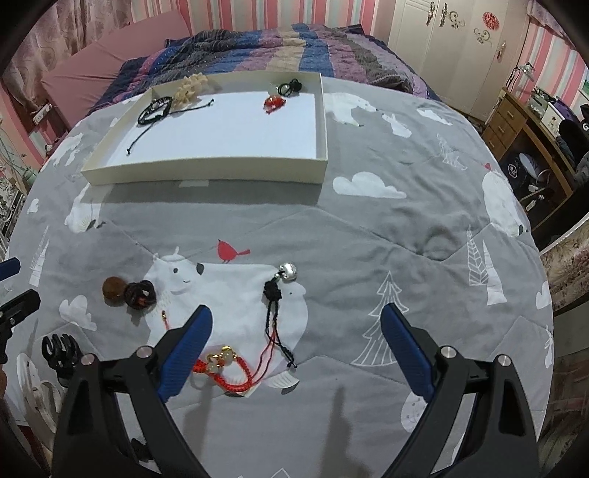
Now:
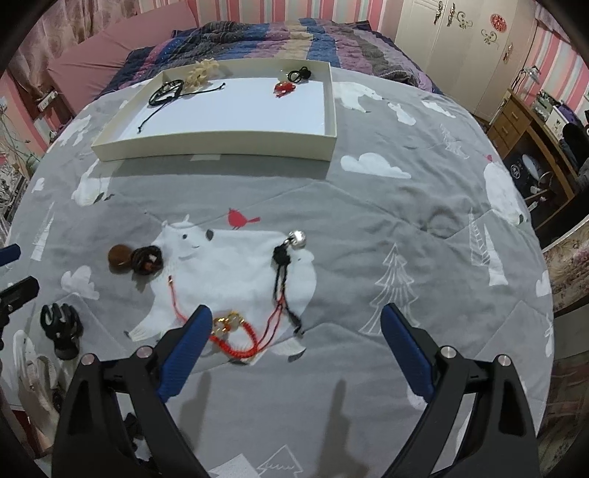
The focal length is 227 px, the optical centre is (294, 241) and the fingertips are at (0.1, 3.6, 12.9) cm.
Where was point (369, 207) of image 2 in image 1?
[362, 233]
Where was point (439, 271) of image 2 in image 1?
[435, 296]
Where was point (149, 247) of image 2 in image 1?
[142, 283]
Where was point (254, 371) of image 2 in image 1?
[250, 403]
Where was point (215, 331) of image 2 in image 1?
[210, 368]
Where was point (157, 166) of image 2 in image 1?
[146, 193]
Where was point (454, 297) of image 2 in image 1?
[450, 321]
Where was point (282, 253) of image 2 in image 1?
[273, 287]
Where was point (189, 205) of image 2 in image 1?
[179, 236]
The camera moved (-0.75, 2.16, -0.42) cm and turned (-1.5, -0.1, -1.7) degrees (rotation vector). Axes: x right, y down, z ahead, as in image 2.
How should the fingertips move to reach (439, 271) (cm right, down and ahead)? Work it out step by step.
Same point in image 1: (435, 296)
Lens distortion: too large to triangulate
Depth: about 18.0 cm
Right of the camera: about 13.5 cm
Down from the camera: about 2.8 cm
From the fingertips = (right, down, depth) - fingertips = (13.5, 2.8, 18.0) - (0.1, 3.6, 12.9) = (13.4, -0.8, 5.1) cm
If I closed now, would that point be between the fingertips? no
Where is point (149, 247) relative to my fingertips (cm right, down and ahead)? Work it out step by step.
Same point in image 1: (142, 283)
Lens distortion: too large to triangulate
Depth: about 15.9 cm
Right of the camera: about -11.9 cm
Down from the camera: about 0.5 cm
From the fingertips = (right, down, depth) - fingertips = (-11.9, 0.5, 15.9) - (0.1, 3.6, 12.9) = (-12.0, -3.1, 3.0) cm
If I closed now, would that point be between the fingertips? no
